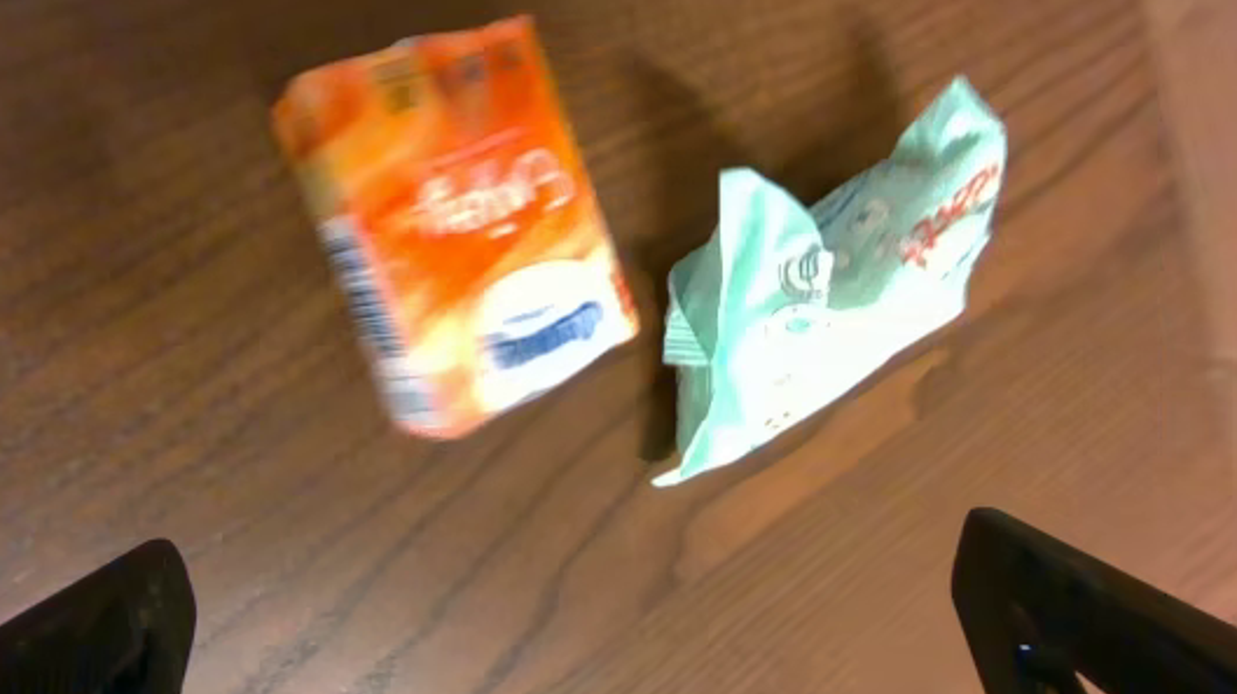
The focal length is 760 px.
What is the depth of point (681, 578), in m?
0.217
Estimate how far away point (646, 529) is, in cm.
21.2
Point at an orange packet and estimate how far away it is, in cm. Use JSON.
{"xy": [426, 141], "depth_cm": 15.1}
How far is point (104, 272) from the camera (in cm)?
15.6
